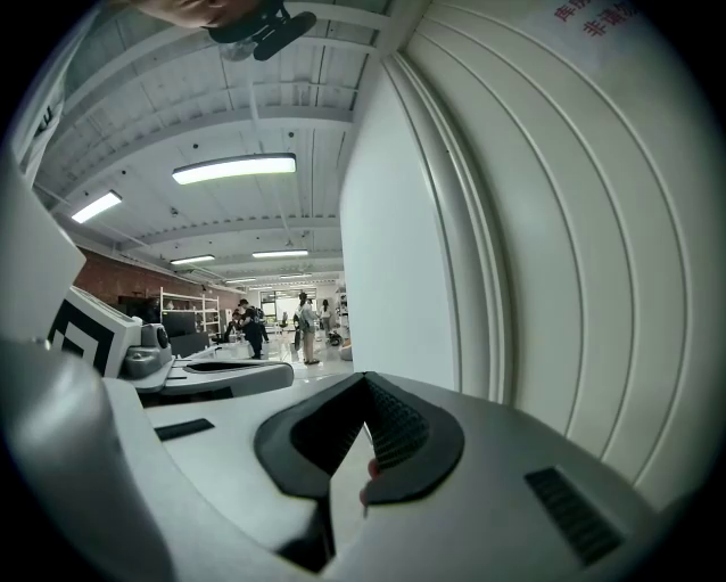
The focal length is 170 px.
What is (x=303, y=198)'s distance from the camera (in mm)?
2371

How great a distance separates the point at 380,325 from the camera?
2.784 feet

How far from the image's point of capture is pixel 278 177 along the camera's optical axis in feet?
5.958

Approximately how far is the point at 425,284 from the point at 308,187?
2366mm

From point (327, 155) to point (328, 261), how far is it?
217.5cm

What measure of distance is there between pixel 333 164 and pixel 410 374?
219.4cm

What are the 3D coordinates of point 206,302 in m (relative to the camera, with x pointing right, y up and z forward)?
(-4.080, -0.318, 3.583)

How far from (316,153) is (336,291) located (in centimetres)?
268.0

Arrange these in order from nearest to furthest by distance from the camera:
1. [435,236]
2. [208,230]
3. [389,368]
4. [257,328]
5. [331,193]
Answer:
[435,236], [389,368], [331,193], [208,230], [257,328]

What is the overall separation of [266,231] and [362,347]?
9.908ft

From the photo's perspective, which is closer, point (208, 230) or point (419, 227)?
point (419, 227)

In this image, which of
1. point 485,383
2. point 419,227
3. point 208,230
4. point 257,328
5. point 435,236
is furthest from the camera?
point 257,328

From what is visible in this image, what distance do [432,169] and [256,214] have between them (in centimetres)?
324.3

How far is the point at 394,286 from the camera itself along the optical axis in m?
0.672

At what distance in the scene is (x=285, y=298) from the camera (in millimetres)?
3656

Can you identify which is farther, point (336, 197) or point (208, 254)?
point (208, 254)

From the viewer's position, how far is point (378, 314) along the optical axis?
86.7 centimetres

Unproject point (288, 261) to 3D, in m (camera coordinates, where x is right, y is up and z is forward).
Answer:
(-1.619, 0.638, 3.532)

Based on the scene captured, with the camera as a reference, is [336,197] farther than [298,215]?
No

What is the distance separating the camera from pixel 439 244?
36.7cm

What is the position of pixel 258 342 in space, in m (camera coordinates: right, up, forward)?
(-2.249, -1.115, 3.324)

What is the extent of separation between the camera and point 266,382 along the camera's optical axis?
0.125m

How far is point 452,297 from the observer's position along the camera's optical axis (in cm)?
34.8
